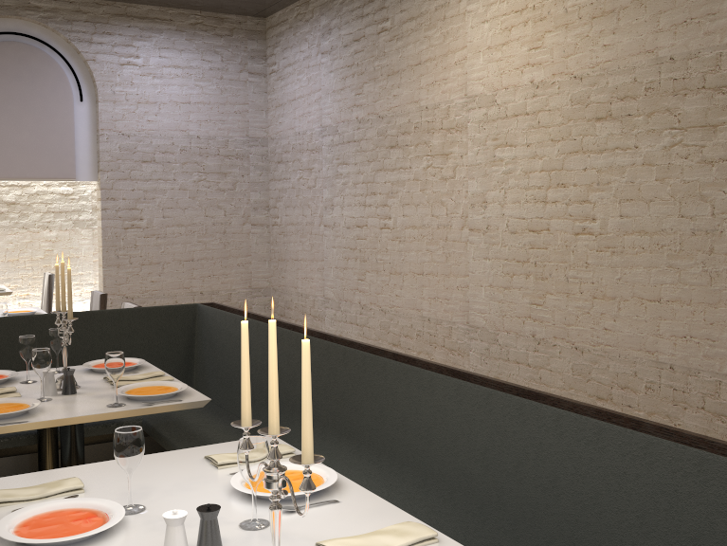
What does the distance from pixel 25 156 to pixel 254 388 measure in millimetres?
5433

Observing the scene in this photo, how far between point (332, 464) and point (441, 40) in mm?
4123

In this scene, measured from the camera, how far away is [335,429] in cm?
371

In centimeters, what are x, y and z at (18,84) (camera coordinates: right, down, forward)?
(-356, -194, 865)

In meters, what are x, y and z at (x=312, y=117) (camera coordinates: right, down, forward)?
(-0.54, -1.66, 8.86)

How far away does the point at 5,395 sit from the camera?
3.79 meters

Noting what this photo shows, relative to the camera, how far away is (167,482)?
2.63m

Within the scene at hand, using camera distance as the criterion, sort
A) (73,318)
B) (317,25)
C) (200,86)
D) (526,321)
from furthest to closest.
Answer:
(200,86) > (317,25) > (526,321) > (73,318)

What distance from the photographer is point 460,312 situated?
6.69m

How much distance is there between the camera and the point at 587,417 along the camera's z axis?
2.37 meters

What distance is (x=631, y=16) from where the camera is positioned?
16.3ft

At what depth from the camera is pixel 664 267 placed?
4.87 metres

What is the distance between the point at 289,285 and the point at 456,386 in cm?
676

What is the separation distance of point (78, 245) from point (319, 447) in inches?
293

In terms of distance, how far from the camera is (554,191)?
5648 millimetres

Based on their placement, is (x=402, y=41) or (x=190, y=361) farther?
(x=402, y=41)

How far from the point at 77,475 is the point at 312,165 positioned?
21.2 ft

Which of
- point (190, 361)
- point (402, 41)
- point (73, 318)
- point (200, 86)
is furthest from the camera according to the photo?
point (200, 86)

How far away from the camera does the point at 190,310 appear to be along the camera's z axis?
212 inches

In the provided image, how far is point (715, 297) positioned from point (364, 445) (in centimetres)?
229

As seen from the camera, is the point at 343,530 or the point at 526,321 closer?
the point at 343,530

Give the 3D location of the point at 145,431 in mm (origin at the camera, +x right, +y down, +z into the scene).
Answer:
(-1204, 875, 4692)
